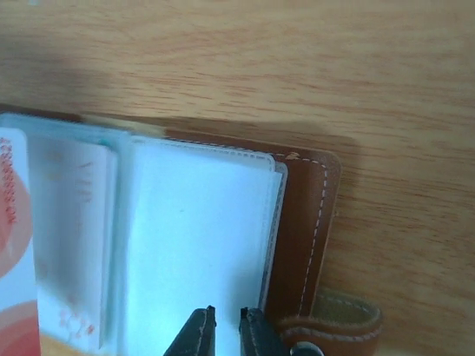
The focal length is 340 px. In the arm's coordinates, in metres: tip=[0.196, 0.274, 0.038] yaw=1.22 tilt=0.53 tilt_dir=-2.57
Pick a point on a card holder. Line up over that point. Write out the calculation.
Card holder: at (342, 326)
Going straight down, the gripper lands at: (241, 312)
Gap right in the picture ≈ 0.030 m
Gap up in the picture ≈ 0.003 m
Picture right, in the arm's axes = (cos(yaw), sin(yaw)) = (cos(1.22), sin(1.22)) = (0.344, 0.939)
Picture up, in the arm's axes = (-sin(yaw), cos(yaw)) = (-0.939, 0.344)
Move = gap right × picture right + gap up × picture up = 0.030 × (0.344, 0.939) + 0.003 × (-0.939, 0.344) = (0.008, 0.029) m
New position = tip + move = (0.196, 0.274) + (0.008, 0.029) = (0.204, 0.303) m
Distance to move = √(0.008² + 0.029²) = 0.030 m
Lined up before moving (within 0.02 m)? 0.030 ≥ 0.02, so no
